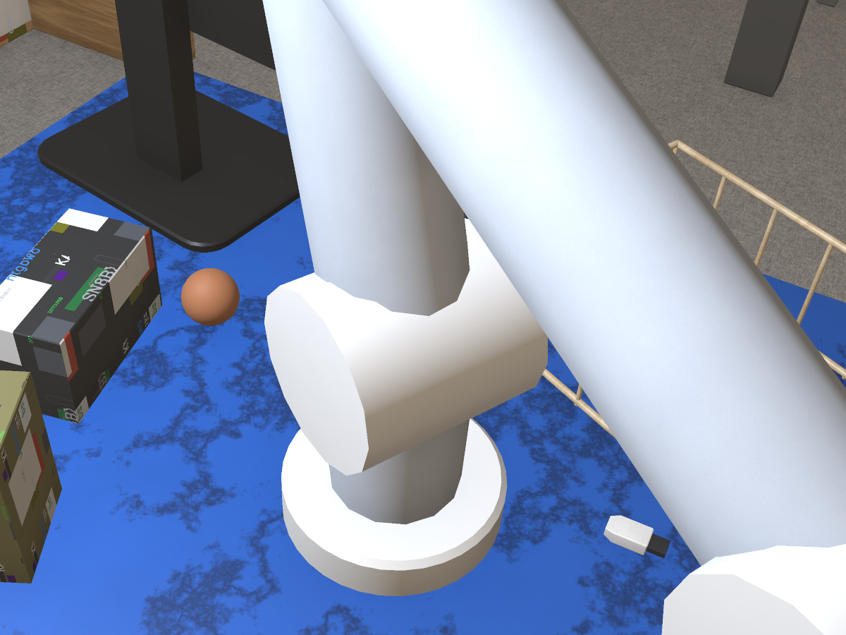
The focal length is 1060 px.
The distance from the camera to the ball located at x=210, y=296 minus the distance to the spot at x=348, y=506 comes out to 0.130 meters.
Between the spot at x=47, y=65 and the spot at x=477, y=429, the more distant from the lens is the spot at x=47, y=65.
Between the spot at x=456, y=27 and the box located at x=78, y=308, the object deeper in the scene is the box located at x=78, y=308.
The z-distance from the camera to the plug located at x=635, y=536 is 0.665 meters.
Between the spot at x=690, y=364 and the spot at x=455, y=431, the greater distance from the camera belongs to the spot at x=455, y=431.
